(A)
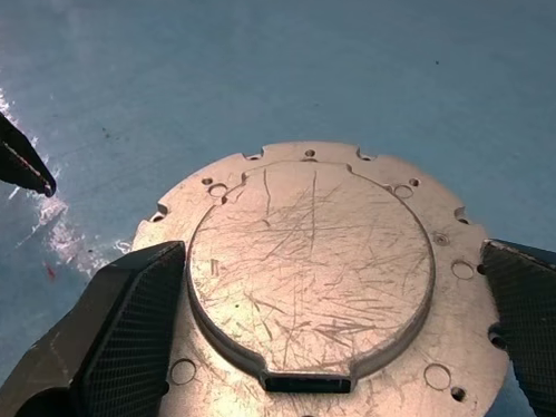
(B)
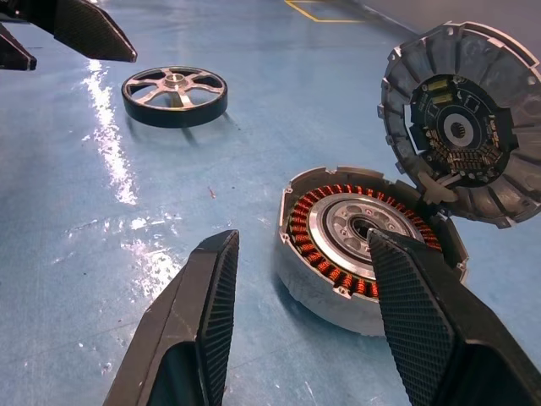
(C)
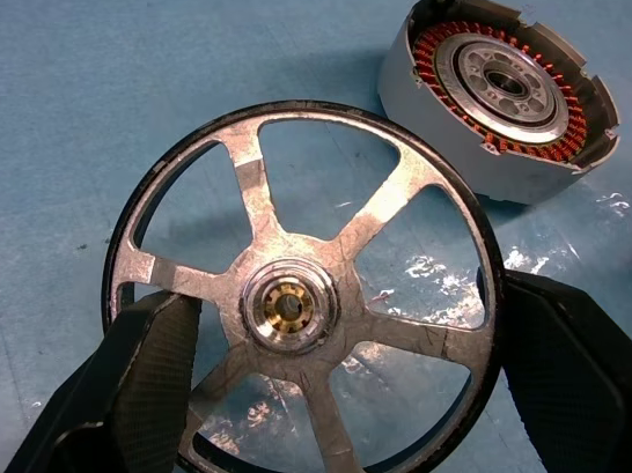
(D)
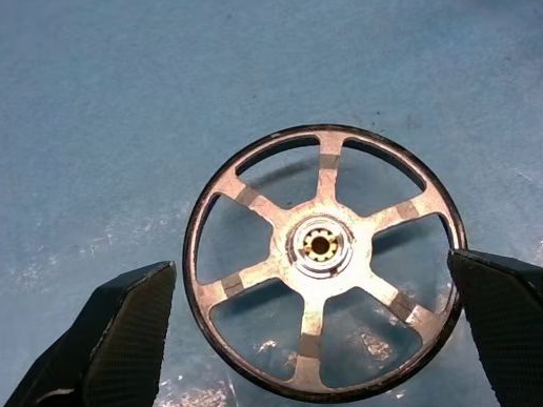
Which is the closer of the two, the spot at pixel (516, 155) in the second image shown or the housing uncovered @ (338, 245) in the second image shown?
The spot at pixel (516, 155) in the second image shown

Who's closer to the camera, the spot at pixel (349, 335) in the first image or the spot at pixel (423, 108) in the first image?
The spot at pixel (349, 335) in the first image

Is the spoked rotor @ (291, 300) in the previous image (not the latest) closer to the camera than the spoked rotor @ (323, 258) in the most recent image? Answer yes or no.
Yes

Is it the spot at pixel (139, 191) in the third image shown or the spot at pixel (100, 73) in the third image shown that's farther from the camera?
The spot at pixel (100, 73) in the third image shown

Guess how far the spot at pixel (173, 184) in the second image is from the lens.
8.8 inches

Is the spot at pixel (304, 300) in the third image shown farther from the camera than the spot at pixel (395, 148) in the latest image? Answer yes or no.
No

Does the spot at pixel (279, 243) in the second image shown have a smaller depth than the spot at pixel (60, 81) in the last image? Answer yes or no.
Yes

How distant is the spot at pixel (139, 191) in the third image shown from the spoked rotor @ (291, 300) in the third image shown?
1.6 inches

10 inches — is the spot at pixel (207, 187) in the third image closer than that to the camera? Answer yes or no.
Yes

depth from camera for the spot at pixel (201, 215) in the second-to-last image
5.8 inches

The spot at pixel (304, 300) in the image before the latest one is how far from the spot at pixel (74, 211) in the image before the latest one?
3.4 inches

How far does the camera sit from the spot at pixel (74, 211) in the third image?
5.3 inches

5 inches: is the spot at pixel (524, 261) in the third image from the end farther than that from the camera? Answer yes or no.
Yes

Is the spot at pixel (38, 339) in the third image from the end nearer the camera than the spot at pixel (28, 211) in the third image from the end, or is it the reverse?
The spot at pixel (38, 339) in the third image from the end

